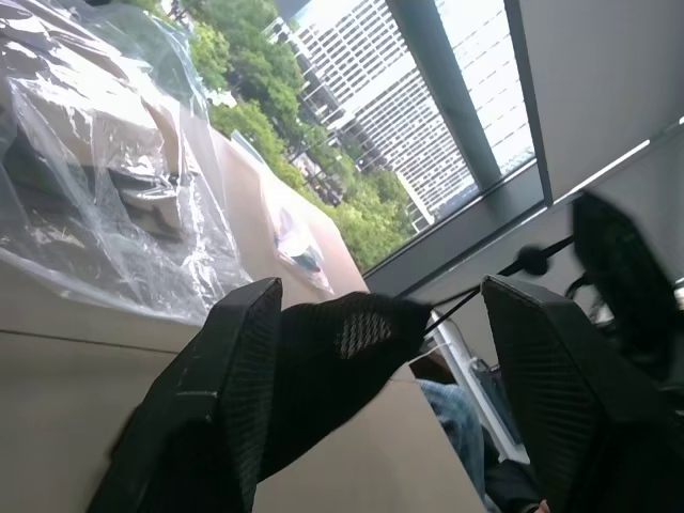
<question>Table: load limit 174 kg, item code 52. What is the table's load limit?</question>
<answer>The table's load limit is 174 kg.</answer>
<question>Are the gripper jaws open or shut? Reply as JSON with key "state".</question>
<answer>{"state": "open"}</answer>
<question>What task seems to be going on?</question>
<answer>Handling a black mesh drawstring bag</answer>
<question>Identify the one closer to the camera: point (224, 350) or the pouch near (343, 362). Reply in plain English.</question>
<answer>Point (224, 350) is closer.</answer>
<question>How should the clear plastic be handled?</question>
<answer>Gently, so it doesn't tear</answer>
